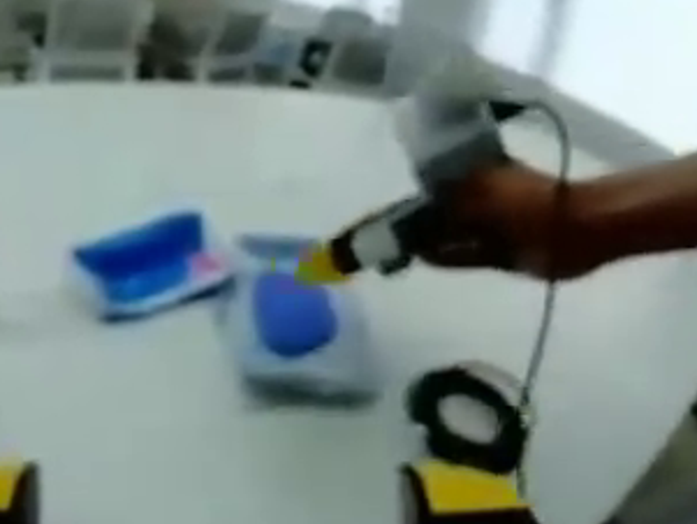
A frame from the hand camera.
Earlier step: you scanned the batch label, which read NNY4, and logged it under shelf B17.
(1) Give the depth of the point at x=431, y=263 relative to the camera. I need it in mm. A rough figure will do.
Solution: 358 mm from the camera.
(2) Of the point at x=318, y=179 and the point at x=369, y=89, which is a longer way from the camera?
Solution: The point at x=369, y=89 is deeper.
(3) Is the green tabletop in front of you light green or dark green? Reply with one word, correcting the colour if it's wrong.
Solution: White
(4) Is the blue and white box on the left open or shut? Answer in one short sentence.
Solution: The box is open.
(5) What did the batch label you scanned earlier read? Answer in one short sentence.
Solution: The batch label read NNY4.
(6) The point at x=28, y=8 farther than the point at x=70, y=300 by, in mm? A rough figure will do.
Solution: I'd say 1763 mm.
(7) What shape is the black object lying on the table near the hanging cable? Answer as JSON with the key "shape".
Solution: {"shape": "ring"}
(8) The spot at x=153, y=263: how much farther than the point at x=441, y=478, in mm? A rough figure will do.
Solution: It's 312 mm deeper.
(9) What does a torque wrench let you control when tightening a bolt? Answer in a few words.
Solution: How much torque is applied
